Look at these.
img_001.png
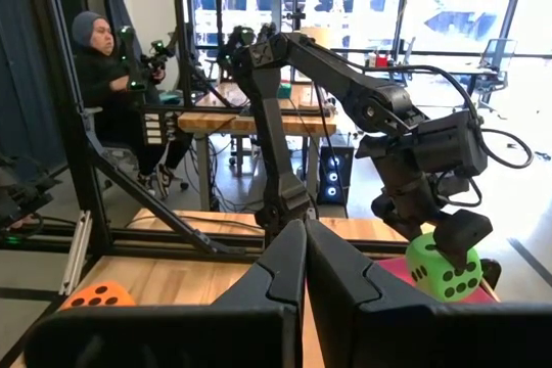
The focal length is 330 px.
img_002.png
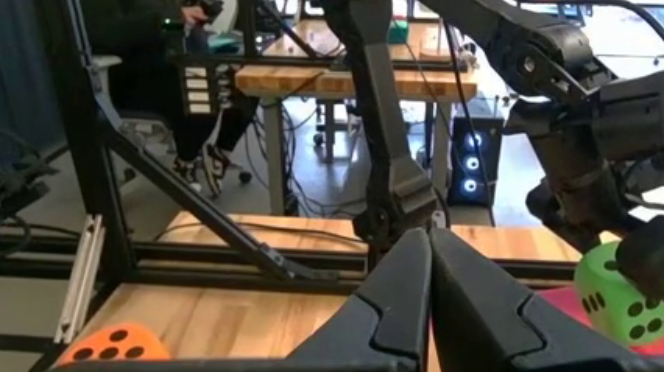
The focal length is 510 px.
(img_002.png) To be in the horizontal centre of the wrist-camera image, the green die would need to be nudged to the left.
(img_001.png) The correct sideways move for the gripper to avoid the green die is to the left.
